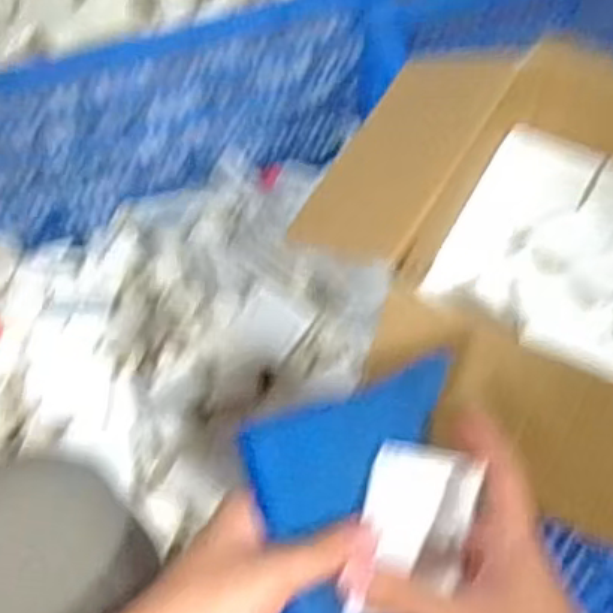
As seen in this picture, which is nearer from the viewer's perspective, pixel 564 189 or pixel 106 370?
pixel 564 189

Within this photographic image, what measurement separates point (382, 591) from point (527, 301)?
312 millimetres

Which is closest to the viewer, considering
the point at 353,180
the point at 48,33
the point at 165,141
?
the point at 353,180

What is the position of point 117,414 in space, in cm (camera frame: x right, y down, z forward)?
(-23.4, 13.3, 106.2)

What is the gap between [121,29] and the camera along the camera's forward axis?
1034mm

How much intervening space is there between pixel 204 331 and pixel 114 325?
0.383 ft

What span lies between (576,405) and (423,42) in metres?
0.556

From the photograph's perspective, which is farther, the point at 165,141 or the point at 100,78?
the point at 165,141

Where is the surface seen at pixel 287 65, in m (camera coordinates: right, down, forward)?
(-0.025, -0.313, 1.103)

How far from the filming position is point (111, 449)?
3.445 ft

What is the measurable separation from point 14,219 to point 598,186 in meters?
0.771

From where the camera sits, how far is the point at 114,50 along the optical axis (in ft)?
3.286

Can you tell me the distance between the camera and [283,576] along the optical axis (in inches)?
16.68

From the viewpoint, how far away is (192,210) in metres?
1.203

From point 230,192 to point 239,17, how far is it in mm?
246

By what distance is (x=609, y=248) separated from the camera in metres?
0.712

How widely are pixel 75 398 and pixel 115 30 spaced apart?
454 mm

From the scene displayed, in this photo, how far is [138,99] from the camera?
3.476ft

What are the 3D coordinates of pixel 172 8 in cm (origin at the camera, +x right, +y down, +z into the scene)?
(-16.9, -37.8, 106.5)

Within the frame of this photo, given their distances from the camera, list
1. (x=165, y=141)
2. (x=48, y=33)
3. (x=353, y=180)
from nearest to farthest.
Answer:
(x=353, y=180) → (x=48, y=33) → (x=165, y=141)

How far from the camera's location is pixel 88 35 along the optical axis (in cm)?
101.1

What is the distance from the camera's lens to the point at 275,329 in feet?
3.590

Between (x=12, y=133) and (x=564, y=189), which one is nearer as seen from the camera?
(x=564, y=189)
